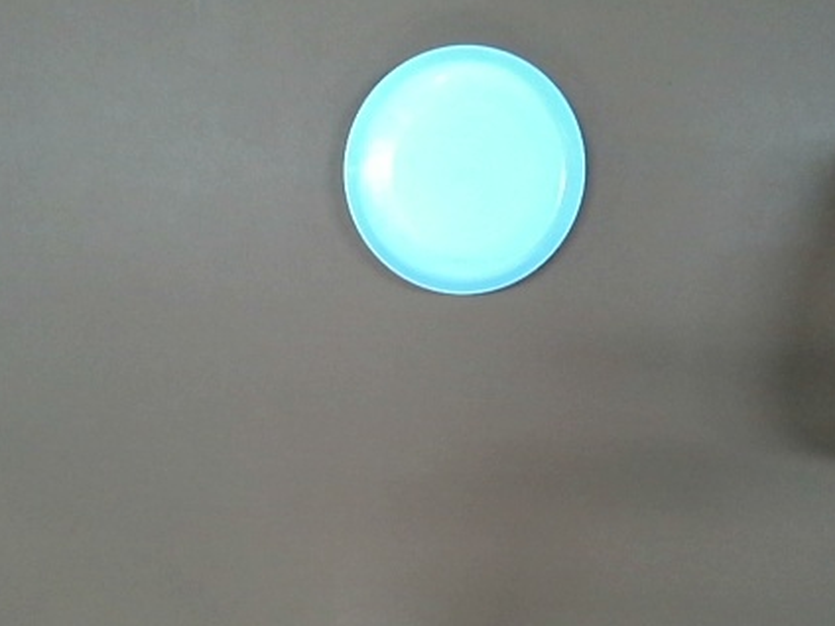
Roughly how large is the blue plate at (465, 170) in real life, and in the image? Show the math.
Physical size: about 18.5 cm
Opposite edges: (464, 46), (464, 294)
Size in the image = 294 - 46 = 248 px
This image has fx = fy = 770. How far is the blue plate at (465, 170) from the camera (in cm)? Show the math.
Distance = focal length * physical size / size in the image = 770 * 18.5 / 248 = 57.4 cm
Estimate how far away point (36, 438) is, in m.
0.662
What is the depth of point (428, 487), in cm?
66.0
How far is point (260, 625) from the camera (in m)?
0.694
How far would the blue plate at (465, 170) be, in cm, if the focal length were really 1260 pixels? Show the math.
Distance = focal length * physical size / size in the image = 1260 * 18.5 / 248 = 94.0 cm
